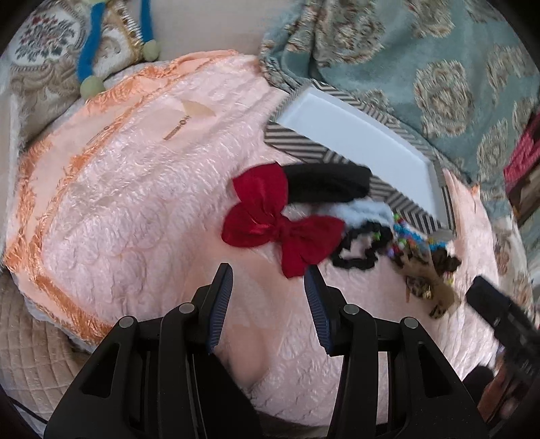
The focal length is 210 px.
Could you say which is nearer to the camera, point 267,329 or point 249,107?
point 267,329

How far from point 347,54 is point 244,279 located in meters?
0.513

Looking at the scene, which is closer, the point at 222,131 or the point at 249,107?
the point at 222,131

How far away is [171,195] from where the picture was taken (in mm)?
170

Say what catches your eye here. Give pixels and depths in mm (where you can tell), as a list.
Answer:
- tray [354,135]: 327 mm
- black padded band [324,184]
- red bow [280,226]: 175 mm
- pink bedspread [135,203]: 154 mm

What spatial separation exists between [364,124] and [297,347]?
16.17 inches

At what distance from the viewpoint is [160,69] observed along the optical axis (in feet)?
1.046

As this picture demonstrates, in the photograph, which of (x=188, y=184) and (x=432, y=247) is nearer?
(x=188, y=184)

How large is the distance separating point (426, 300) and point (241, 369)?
227 millimetres

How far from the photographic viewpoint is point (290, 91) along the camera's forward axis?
1.171 feet

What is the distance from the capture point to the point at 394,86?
0.349m

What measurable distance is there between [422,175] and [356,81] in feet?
0.859

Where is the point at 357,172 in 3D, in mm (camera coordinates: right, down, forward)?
(83, -45, 174)

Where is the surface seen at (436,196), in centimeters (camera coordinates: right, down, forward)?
(32.9, -4.9, 30.3)

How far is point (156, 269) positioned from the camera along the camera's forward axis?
0.505 ft

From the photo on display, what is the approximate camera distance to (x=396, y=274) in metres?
0.203

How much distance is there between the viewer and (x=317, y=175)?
175 mm

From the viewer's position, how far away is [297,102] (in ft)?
1.065
